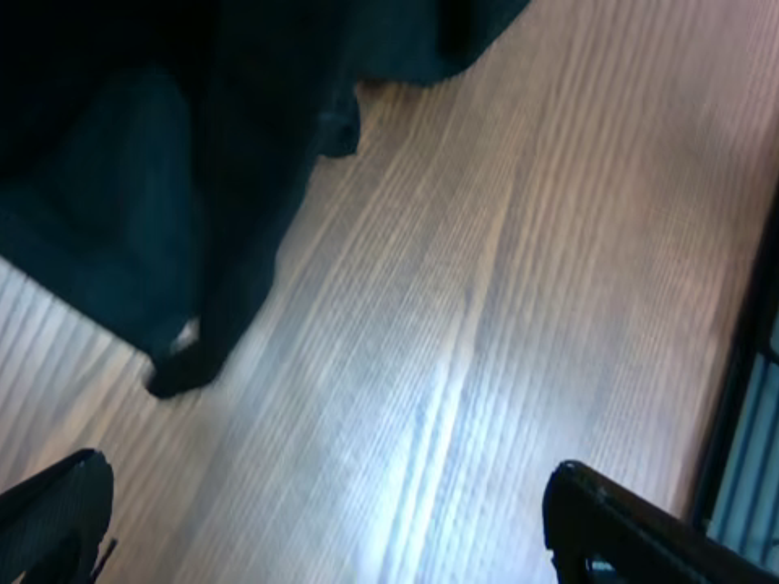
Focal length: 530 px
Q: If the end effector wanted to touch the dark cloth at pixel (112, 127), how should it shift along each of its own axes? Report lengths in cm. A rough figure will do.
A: Looks like 10 centimetres to the left, 3 centimetres up and 18 centimetres forward.
